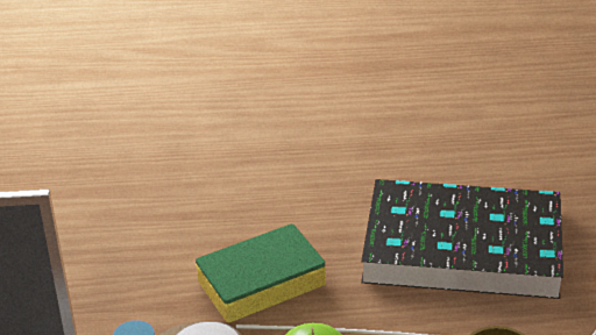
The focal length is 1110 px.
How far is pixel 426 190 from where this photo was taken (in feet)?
4.010

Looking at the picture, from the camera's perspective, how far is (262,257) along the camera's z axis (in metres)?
1.140

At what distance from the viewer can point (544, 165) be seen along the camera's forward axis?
130.1 cm

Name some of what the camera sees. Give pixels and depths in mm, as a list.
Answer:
- sponge [261,272]: 1121 mm

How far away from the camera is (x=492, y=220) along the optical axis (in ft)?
3.860

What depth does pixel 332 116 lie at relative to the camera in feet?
4.586

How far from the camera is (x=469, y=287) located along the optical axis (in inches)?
44.57

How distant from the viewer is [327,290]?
1.144 m

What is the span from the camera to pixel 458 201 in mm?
1204
